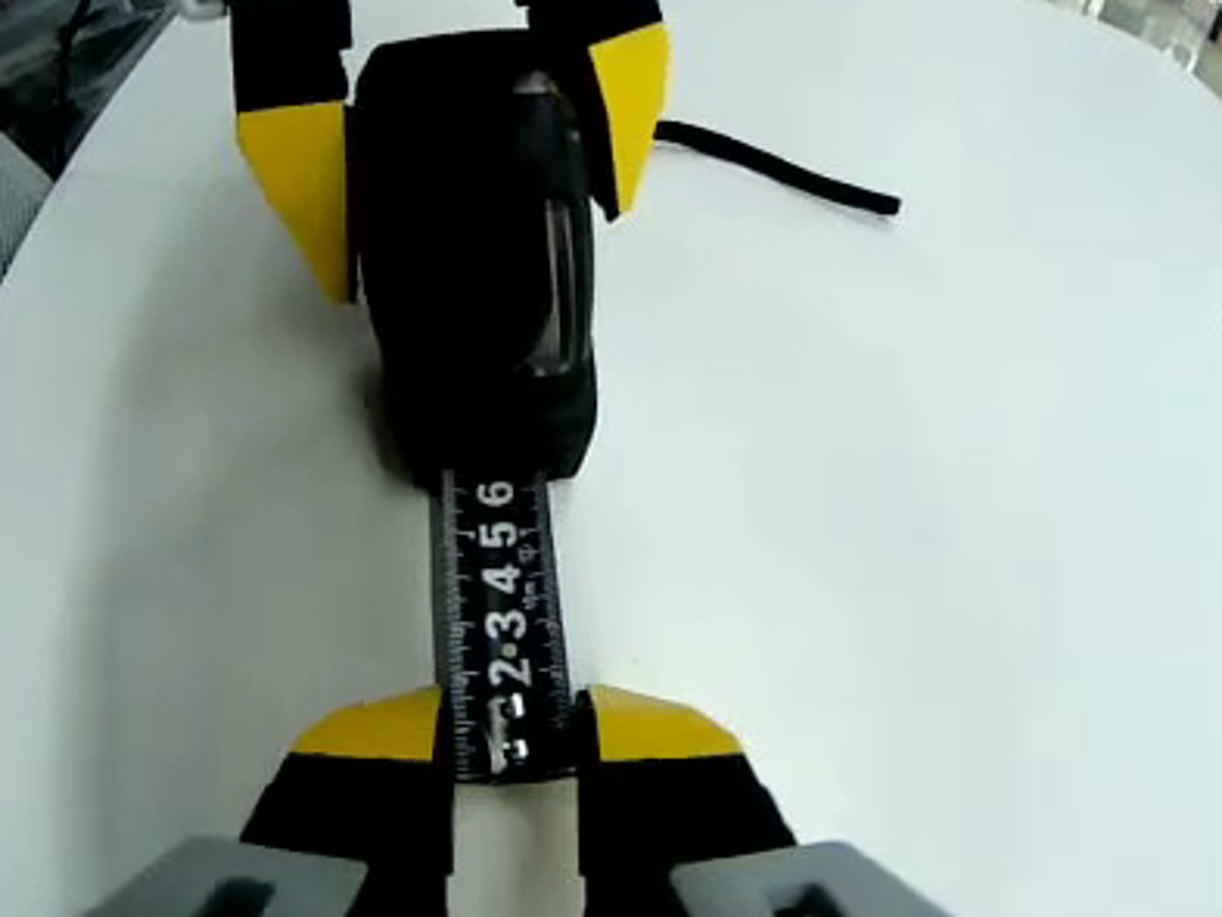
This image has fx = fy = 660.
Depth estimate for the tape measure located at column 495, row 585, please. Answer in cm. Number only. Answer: 12.6
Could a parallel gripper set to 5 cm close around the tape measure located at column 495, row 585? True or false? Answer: True
